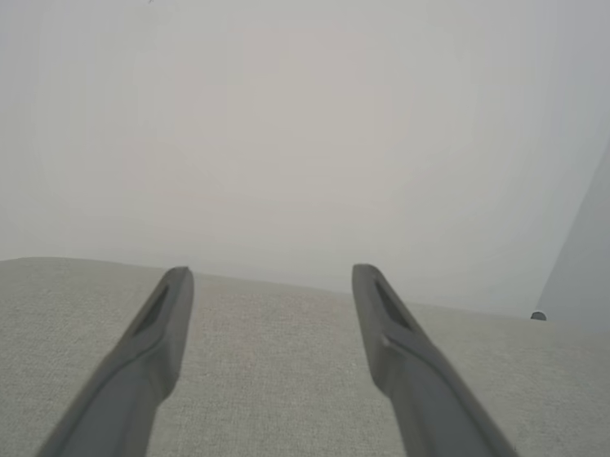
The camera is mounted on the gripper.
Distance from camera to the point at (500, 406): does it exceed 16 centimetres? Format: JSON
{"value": true}
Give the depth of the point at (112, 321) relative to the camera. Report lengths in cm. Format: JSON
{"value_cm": 38.0}
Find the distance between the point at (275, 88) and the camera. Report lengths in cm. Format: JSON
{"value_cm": 59.5}
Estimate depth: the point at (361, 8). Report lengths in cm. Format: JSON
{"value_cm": 56.0}
